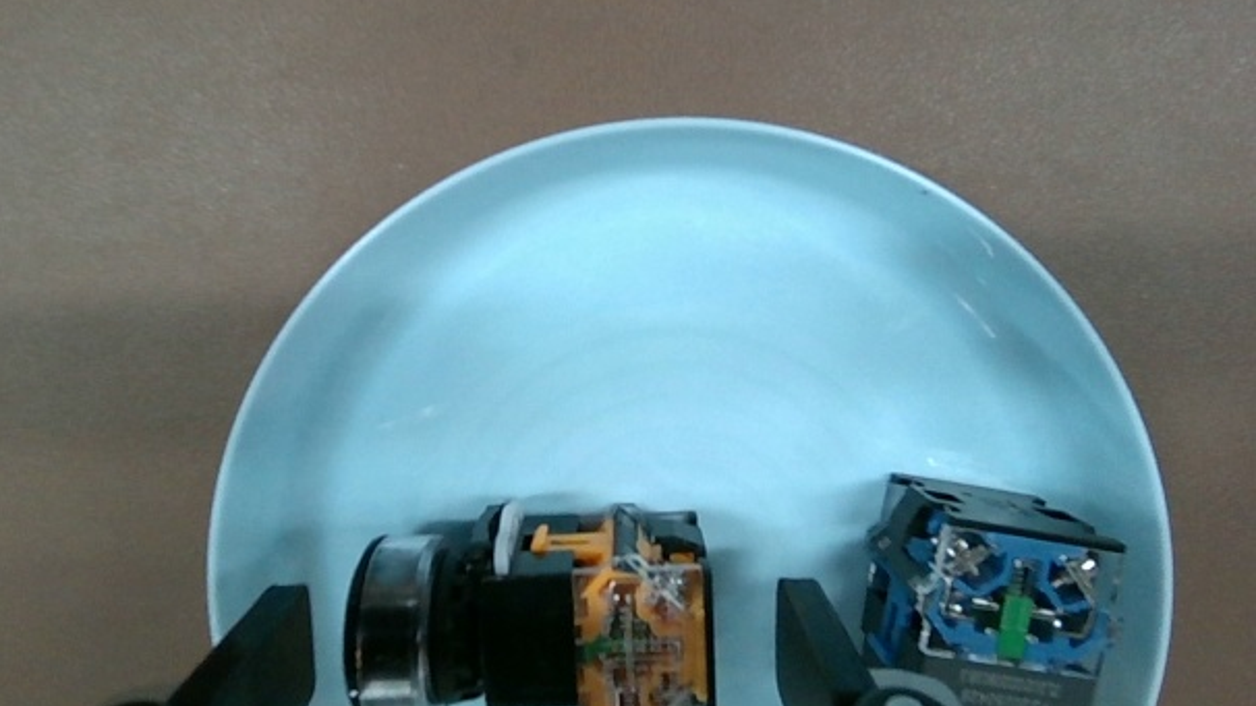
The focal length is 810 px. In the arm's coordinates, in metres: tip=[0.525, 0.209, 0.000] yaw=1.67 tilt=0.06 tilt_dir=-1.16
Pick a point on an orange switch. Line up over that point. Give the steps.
Orange switch: pixel (554, 622)
Going straight down, the gripper lands at: (548, 600)
Offset right in the picture ≈ 0.004 m
Offset up in the picture ≈ 0.008 m (as if seen from straight overhead; perspective puts the point's pixel below the landing spot)
Picture right, in the arm's axes = (cos(yaw), sin(yaw)) = (cos(1.67), sin(1.67)) = (-0.099, 0.995)
Picture up, in the arm's axes = (-sin(yaw), cos(yaw)) = (-0.995, -0.099)
Move = offset right × picture right + offset up × picture up = 0.004 × (-0.099, 0.995) + 0.008 × (-0.995, -0.099) = (-0.008, 0.003) m
New position = tip + move = (0.525, 0.209) + (-0.008, 0.003) = (0.517, 0.212) m
Distance to move = √((-0.008)² + 0.003²) = 0.009 m
Already lined up (within 0.02 m)? 0.009 < 0.02, so yes
